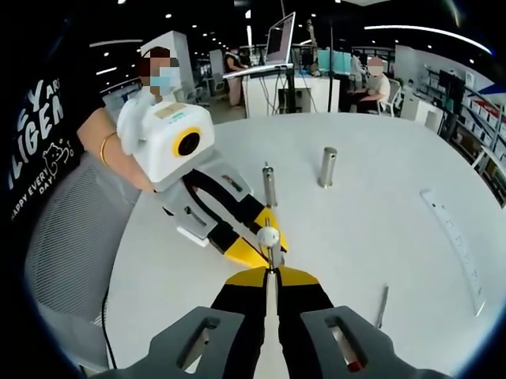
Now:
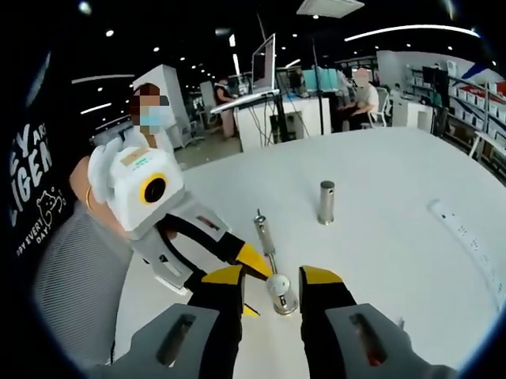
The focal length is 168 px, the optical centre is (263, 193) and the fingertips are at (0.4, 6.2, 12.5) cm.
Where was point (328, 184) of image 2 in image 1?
[331, 150]
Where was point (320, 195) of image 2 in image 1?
[322, 159]
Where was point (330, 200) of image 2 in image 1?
[331, 165]
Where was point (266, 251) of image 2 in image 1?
[268, 202]
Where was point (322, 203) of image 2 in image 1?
[324, 166]
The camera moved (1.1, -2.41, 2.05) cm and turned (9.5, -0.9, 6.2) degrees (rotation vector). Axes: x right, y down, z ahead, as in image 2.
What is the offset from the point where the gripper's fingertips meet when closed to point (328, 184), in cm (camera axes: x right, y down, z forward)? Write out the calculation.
Same point in image 1: (331, 150)
Lens distortion: too large to triangulate
Depth by eye ≈ 20.8 cm
Right of the camera ≈ 8.4 cm
Down from the camera ≈ -1.1 cm
From the fingertips = (right, down, depth) - fingertips = (8.4, -1.1, 20.8) - (0.4, 6.2, 12.5) = (8.0, -7.3, 8.3) cm
Is that point where the fingertips would close? no
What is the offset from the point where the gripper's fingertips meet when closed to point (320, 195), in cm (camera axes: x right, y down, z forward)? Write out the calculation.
Same point in image 1: (322, 159)
Lens distortion: too large to triangulate
Depth by eye ≈ 21.9 cm
Right of the camera ≈ 7.7 cm
Down from the camera ≈ 0.3 cm
From the fingertips = (right, down, depth) - fingertips = (7.7, 0.3, 21.9) - (0.4, 6.2, 12.5) = (7.3, -5.9, 9.4) cm
Is that point where the fingertips would close? no
